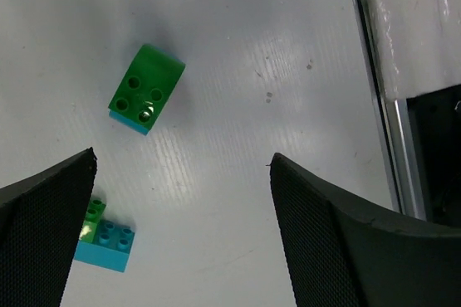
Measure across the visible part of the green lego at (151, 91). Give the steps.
True size: about 3.1 cm
Edge pixels: (124, 77), (167, 100)
Apparent size = sqrt((167 - 124)^2 + (100 - 77)^2) = 49 px
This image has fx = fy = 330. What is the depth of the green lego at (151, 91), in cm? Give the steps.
Depth = focal length * true size / apparent size = 330 * 3.1 / 49 = 20.9 cm
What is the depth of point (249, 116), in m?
0.274
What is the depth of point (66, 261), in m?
0.118
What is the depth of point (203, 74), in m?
0.265
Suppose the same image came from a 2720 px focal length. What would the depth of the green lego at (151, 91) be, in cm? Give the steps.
Depth = focal length * true size / apparent size = 2720 * 3.1 / 49 = 172.1 cm
